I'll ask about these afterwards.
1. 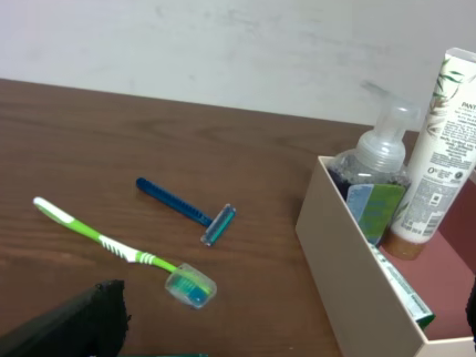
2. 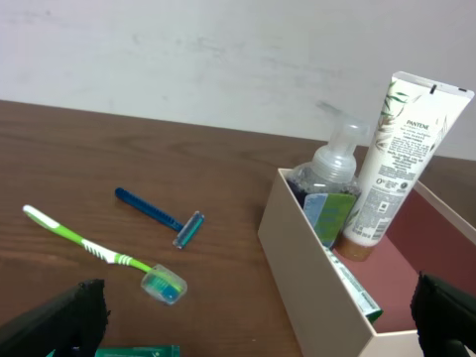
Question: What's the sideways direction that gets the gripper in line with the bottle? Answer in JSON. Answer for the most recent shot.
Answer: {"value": "right"}

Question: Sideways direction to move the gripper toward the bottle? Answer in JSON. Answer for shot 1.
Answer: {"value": "right"}

